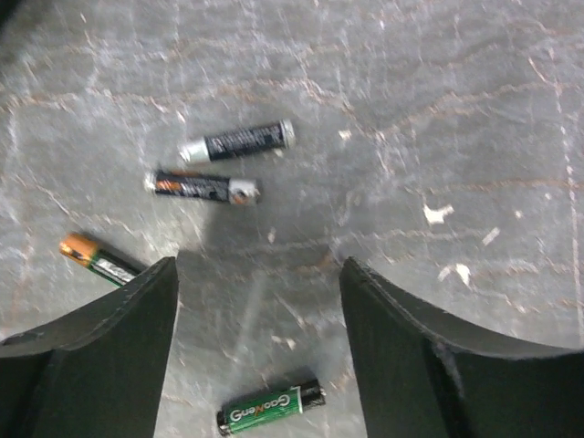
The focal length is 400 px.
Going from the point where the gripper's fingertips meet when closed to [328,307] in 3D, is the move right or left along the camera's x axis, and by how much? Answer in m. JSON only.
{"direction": "right", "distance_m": 0.027}

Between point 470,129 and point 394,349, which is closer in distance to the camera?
point 394,349

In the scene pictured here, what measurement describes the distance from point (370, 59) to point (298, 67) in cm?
2.7

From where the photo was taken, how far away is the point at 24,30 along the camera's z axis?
147 millimetres

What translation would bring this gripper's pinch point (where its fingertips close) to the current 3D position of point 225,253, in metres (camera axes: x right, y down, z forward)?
(-0.014, -0.004, 0.005)

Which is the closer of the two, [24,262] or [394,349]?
[394,349]

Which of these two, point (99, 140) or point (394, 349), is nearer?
point (394, 349)

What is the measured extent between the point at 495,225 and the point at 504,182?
1.7cm

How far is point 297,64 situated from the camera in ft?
0.49

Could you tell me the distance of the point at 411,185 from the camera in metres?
0.15

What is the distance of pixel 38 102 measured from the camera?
14.9cm

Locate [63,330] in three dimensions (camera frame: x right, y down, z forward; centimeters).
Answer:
(-4.7, 2.3, 7.7)

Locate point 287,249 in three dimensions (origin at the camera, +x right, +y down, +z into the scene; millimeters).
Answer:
(-2, 12, 155)

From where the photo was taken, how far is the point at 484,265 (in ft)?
0.52

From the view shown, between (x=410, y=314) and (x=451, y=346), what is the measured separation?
0.89 inches

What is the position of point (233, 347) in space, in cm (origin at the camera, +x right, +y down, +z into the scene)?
(-2.4, 5.1, 15.6)

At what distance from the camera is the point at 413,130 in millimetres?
153

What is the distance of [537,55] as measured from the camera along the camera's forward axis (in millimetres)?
153

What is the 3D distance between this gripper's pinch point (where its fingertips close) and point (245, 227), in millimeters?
16

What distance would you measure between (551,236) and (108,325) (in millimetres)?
158

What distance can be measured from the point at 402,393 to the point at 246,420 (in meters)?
0.09

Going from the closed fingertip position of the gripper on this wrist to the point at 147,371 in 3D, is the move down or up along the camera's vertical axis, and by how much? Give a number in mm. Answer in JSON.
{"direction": "down", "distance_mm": 25}

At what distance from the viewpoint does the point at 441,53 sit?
15.2 centimetres

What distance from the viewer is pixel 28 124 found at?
149mm

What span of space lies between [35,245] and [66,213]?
0.061 feet
